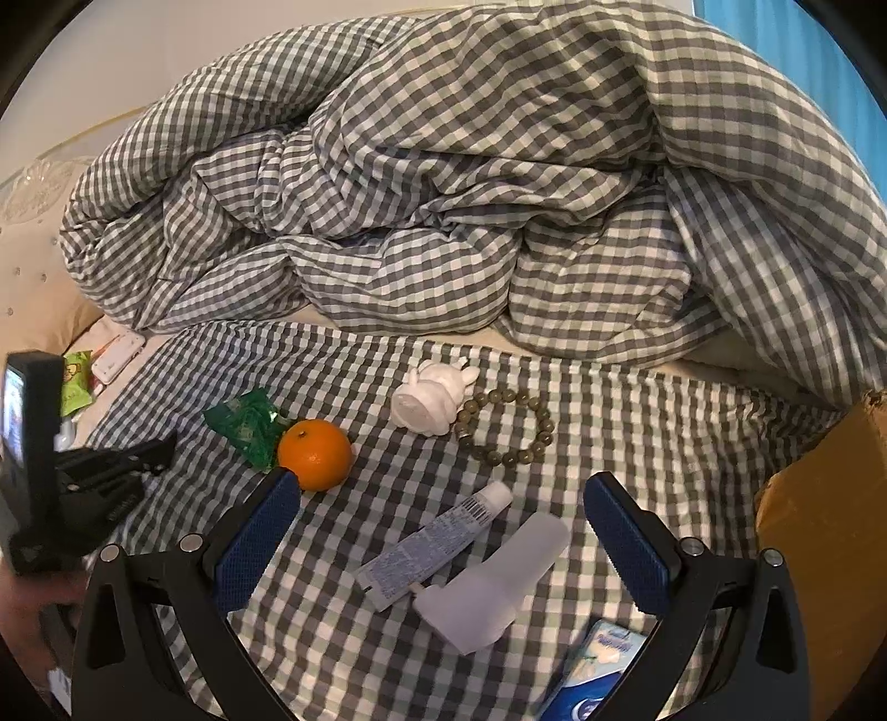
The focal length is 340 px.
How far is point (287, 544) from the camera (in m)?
0.199
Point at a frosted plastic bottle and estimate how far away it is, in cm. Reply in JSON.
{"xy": [494, 588], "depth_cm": 15.5}
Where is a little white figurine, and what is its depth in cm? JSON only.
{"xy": [430, 402], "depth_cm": 25.0}
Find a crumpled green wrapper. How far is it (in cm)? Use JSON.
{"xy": [247, 430], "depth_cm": 24.5}
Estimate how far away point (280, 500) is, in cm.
9.3
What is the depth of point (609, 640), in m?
0.130
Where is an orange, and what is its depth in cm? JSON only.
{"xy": [315, 455], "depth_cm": 21.9}
